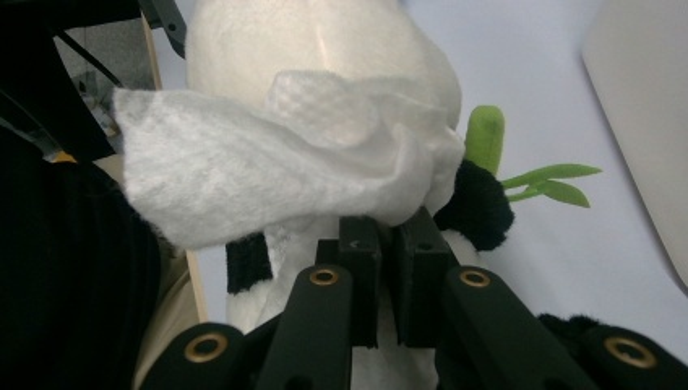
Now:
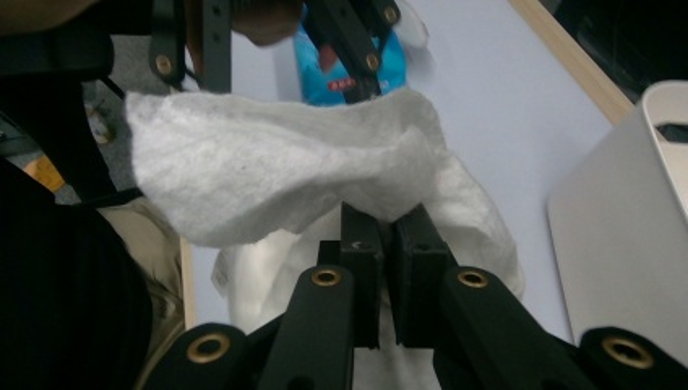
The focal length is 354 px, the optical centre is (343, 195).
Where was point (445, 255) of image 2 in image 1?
on the gripper
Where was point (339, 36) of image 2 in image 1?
moved
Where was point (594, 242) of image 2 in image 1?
[653, 52]
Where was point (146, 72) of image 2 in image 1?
[142, 60]
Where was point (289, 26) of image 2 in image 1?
moved
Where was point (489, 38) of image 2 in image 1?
out of view
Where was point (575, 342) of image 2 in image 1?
[640, 186]
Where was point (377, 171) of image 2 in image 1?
moved
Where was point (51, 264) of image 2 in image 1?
[34, 200]
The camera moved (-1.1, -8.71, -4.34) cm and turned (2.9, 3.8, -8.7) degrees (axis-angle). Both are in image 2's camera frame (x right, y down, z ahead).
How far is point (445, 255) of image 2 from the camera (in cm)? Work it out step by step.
In image 1: it moves with the camera, so can't triangulate
Depth by eye ≈ 7.3 cm
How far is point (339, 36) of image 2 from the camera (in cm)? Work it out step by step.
In image 1: it moved, so can't triangulate
Depth by eye ≈ 15.3 cm
